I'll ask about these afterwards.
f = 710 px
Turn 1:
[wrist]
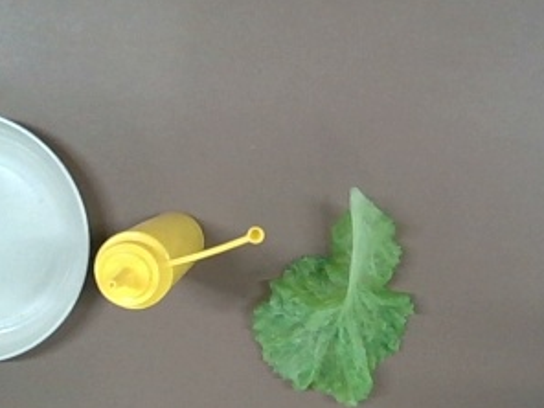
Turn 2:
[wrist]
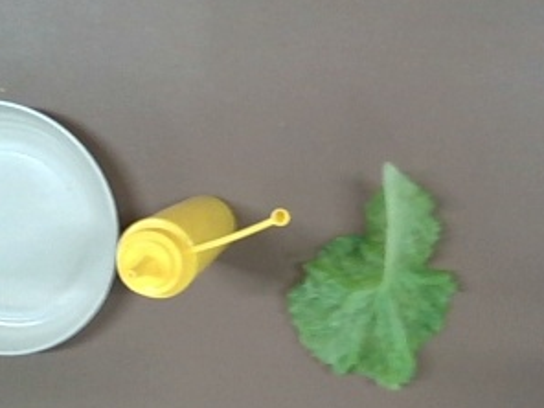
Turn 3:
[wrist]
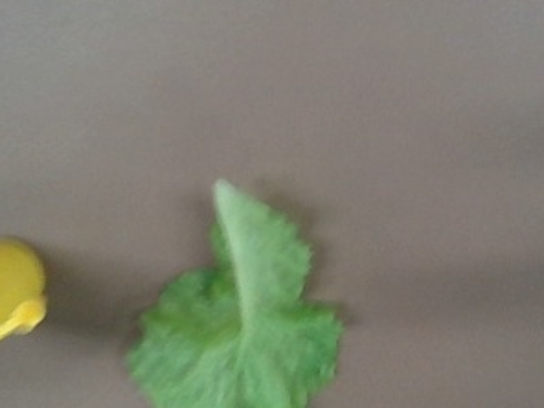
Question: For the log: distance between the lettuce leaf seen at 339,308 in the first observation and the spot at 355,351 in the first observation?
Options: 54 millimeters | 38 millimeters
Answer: 38 millimeters

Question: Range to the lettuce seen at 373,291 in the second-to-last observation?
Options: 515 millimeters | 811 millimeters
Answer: 515 millimeters

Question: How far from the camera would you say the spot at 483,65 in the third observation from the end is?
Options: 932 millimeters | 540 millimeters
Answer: 540 millimeters

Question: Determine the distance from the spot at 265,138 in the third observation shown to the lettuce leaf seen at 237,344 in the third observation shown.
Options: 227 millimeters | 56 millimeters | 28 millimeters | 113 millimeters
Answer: 113 millimeters

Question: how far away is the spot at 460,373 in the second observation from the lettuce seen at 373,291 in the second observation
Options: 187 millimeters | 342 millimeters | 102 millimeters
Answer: 102 millimeters

